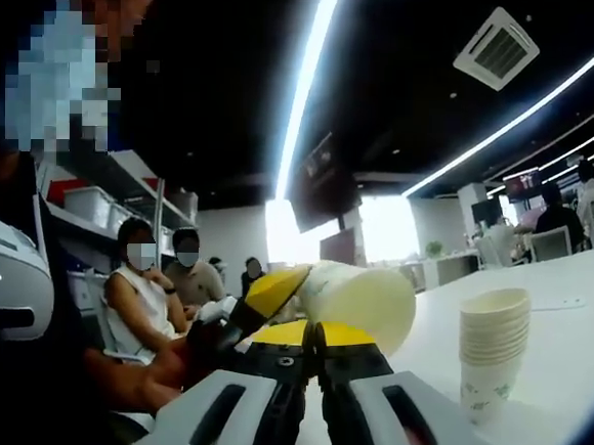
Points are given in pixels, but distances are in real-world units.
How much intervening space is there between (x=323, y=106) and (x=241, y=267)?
12.164ft

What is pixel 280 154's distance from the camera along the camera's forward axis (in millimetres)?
3457

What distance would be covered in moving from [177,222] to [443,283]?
448.5 cm

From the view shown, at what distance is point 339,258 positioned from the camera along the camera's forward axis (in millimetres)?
1041

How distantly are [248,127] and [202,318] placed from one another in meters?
2.950

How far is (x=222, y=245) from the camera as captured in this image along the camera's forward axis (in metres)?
4.840

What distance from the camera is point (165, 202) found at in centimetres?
214.0

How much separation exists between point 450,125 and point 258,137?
10.052ft

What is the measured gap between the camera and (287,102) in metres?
2.345

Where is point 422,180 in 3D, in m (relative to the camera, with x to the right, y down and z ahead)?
(3.089, -1.053, 4.677)

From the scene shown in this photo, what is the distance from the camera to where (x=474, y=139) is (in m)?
2.904

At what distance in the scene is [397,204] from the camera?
5740mm

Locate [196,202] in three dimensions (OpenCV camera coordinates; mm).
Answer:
(-1666, -337, 3308)

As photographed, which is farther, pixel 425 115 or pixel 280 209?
pixel 280 209

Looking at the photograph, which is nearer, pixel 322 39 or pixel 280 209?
pixel 322 39

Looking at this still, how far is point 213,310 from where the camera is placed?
0.514 feet

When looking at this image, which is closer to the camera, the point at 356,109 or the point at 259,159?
the point at 356,109

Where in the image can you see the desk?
(575, 324)
